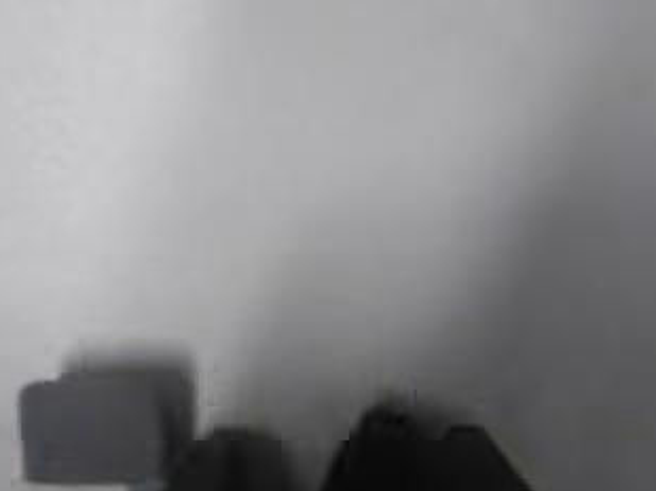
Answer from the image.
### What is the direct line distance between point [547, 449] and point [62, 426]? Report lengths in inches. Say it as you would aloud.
Two inches.

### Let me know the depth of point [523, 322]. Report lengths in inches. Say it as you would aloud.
Four inches.

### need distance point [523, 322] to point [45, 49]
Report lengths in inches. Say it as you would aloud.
Two inches.

